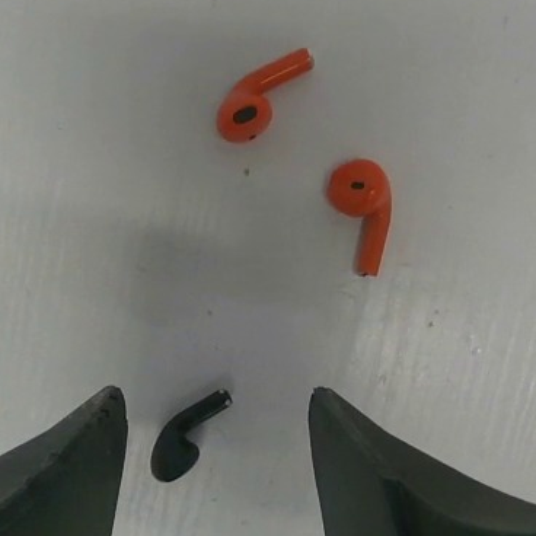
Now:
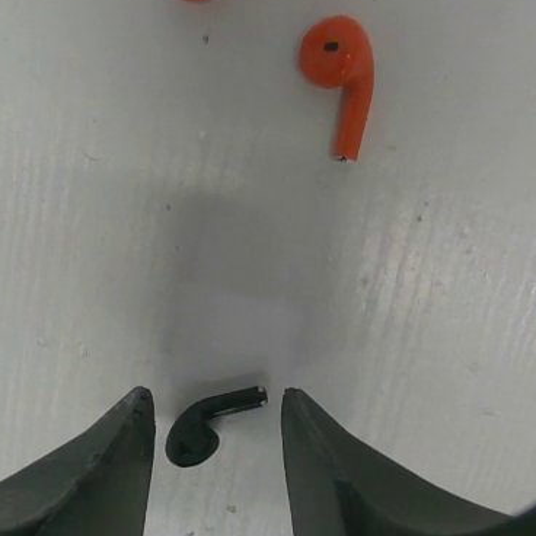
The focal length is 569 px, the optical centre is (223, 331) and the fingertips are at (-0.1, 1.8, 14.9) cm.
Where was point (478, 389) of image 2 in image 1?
[485, 473]
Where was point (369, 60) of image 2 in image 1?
[388, 197]
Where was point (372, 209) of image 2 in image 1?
[389, 316]
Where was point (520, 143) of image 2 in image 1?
[517, 264]
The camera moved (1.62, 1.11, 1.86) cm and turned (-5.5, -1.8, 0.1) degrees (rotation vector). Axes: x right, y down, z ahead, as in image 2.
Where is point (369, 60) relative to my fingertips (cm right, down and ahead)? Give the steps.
Same point in image 1: (388, 197)
Lens distortion: small
With the camera's turn undone = (388, 197) rotated by (5.5, 1.8, -0.1) degrees = (412, 136)
Shift in y = 136 − 60 = 76 px
Pixels from centre = 136 − 331 = -195 px
Depth = (focal length × move down − pixels from centre × move ahead) ÷ shift = (569 × 1.11 − (-195) × 1.86) ÷ 76 = (631.59 − (-362.7)) ÷ 76 = 994.29 ÷ 76 = 13.1 cm
Right of the camera = (x − centre x) × depth ÷ focal length = (369 − 223) × 13.1 ÷ 569 = 3.4 cm
Down from the camera = (y − centre y) × depth ÷ focal length = (60 − 331) × 13.1 ÷ 569 = -6.2 cm
From the fingertips = (right, down, depth) − fingertips = (3.4, -6.2, 13.1) − (-0.1, 1.8, 14.9) = (3.5, -8.0, -1.8) cm
Between the fingers? no
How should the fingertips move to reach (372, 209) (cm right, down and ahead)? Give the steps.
Same point in image 1: (389, 316)
Lens distortion: small
With the camera's turn undone = (389, 316) rotated by (5.5, 1.8, -0.1) degrees = (410, 260)
Shift in y = 260 − 209 = 51 px
Pixels from centre = 260 − 331 = -71 px
Depth = (focal length × move down − pixels from centre × move ahead) ÷ shift = (569 × 1.11 − (-71) × 1.86) ÷ 51 = (631.59 − (-132.06)) ÷ 51 = 763.65 ÷ 51 = 15.0 cm
Right of the camera = (x − centre x) × depth ÷ focal length = (372 − 223) × 15.0 ÷ 569 = 3.9 cm
Down from the camera = (y − centre y) × depth ÷ focal length = (209 − 331) × 15.0 ÷ 569 = -3.2 cm
From the fingertips = (right, down, depth) − fingertips = (3.9, -3.2, 15.0) − (-0.1, 1.8, 14.9) = (4.0, -5.0, 0.1) cm
Between the fingers? no
